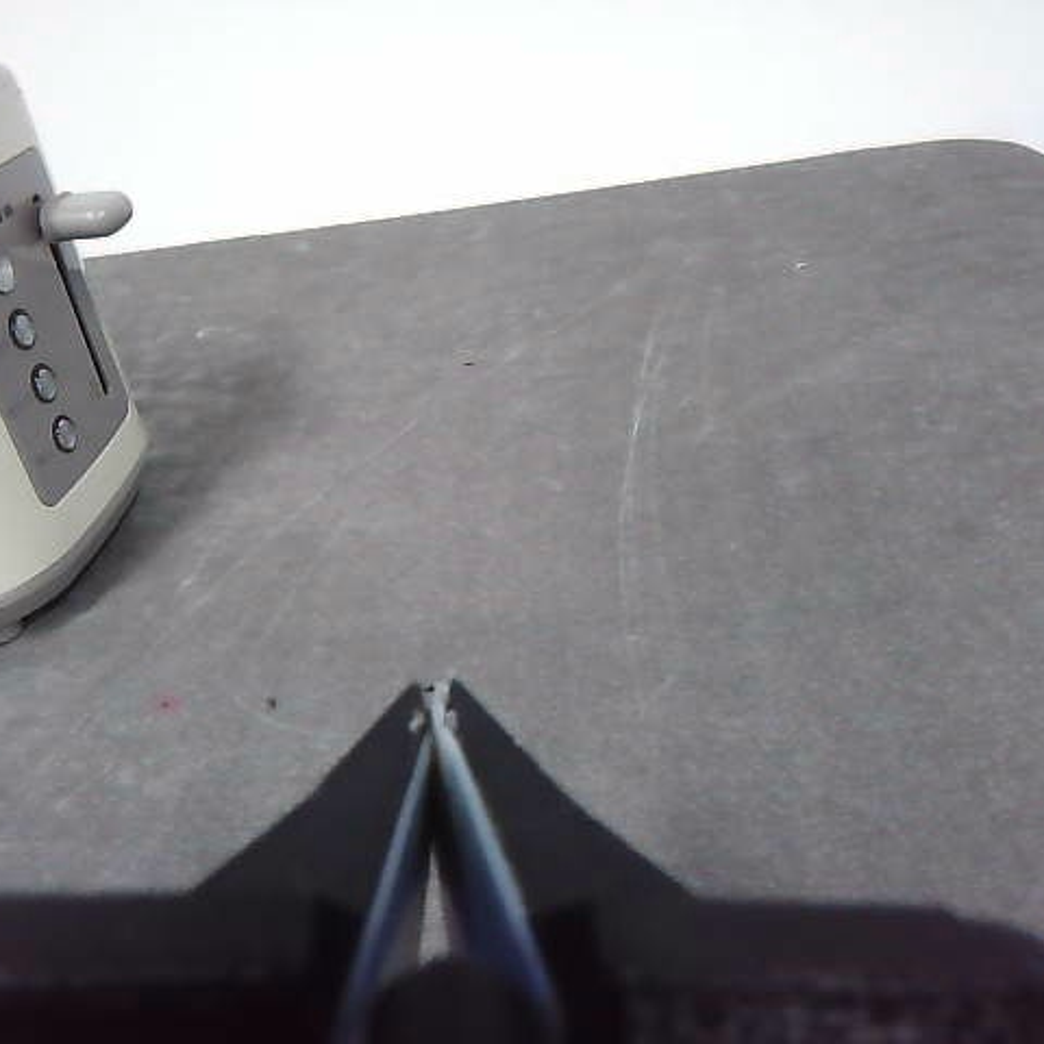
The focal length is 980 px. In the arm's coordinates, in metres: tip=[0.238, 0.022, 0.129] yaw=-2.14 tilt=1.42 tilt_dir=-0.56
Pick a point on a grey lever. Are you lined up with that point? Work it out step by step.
Grey lever: at (85, 214)
Going straight down, the gripper lands: below the picture
Offset right in the picture ≈ -0.123 m
Offset up in the picture ≈ 0.269 m
Picture right, in the arm's axes = (cos(yaw), sin(yaw)) = (cos(-2.14), sin(-2.14)) = (-0.539, -0.842)
Picture up, in the arm's axes = (-sin(yaw), cos(yaw)) = (0.842, -0.539)
Move = offset right × picture right + offset up × picture up = -0.123 × (-0.539, -0.842) + 0.269 × (0.842, -0.539) = (0.293, -0.041) m
New position = tip + move = (0.238, 0.022) + (0.293, -0.041) = (0.531, -0.019) m
Distance to move = √(0.293² + (-0.041)²) = 0.296 m
Lined up (within 0.02 m)? 0.296 ≥ 0.02, so no
